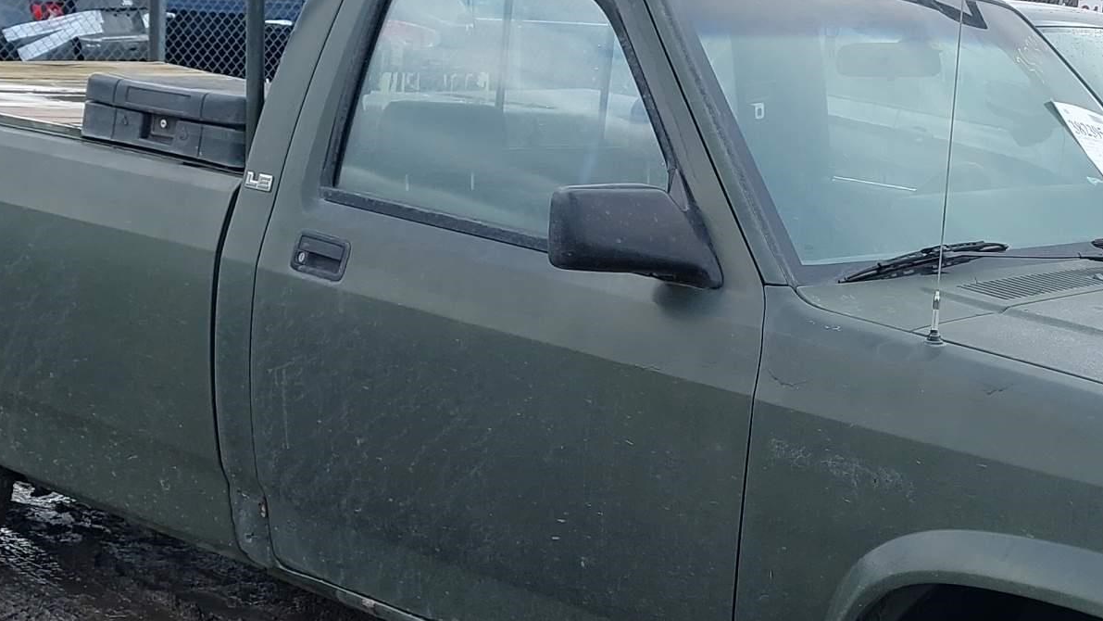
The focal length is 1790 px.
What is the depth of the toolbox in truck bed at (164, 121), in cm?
431.2
